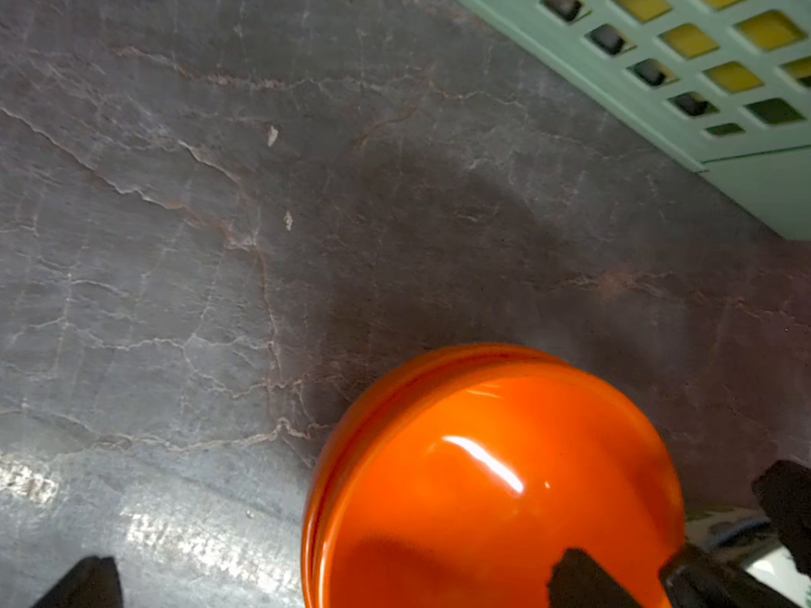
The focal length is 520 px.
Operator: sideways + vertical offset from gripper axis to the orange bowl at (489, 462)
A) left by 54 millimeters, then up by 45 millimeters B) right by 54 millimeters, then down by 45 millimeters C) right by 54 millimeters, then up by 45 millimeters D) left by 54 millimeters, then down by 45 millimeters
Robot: B
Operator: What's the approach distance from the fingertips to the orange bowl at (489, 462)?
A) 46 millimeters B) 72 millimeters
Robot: B
